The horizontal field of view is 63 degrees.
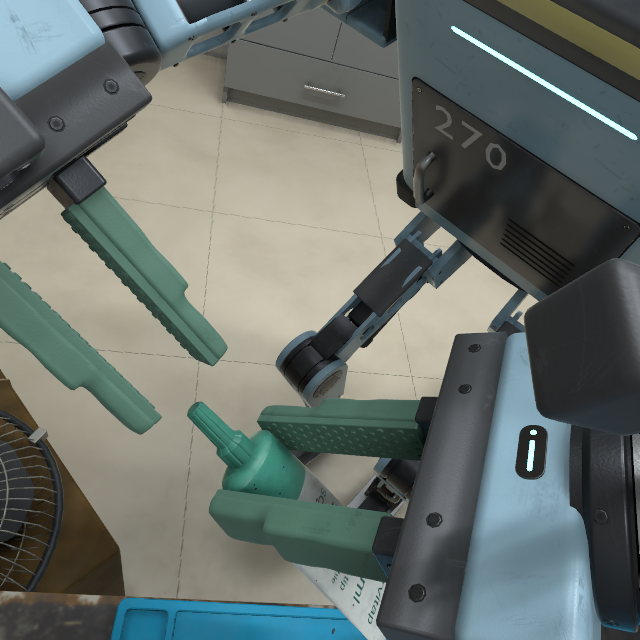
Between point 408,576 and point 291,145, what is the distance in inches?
84.40

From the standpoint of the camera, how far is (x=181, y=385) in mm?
1309

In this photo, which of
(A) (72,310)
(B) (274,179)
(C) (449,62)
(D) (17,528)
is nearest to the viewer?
(C) (449,62)

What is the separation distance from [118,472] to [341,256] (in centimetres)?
97.9

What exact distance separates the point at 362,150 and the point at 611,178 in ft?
6.285

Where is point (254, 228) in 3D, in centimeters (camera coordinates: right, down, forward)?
(-21.9, -30.5, 175.2)

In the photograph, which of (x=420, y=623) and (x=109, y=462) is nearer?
(x=420, y=623)

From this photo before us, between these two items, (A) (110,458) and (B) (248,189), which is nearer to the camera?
(A) (110,458)

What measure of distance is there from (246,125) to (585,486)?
2207mm

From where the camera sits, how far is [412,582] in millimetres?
137

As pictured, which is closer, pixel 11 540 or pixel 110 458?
pixel 11 540

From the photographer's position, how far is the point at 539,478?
0.145 meters

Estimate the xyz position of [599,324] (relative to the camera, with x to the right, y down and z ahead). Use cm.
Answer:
(4.7, 0.1, 8.8)

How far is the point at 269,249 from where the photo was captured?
170.5 cm

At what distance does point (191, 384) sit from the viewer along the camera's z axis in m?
1.318

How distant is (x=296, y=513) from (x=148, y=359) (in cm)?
122.6

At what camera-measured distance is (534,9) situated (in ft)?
1.176

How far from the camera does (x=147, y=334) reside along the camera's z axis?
4.527 ft

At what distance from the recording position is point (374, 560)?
6.51 inches

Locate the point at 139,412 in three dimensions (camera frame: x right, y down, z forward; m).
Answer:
(-0.064, 0.033, 0.187)

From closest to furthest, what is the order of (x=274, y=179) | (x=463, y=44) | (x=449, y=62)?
(x=463, y=44) < (x=449, y=62) < (x=274, y=179)

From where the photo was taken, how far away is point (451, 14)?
42.3cm

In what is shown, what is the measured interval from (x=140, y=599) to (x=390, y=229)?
5.691ft
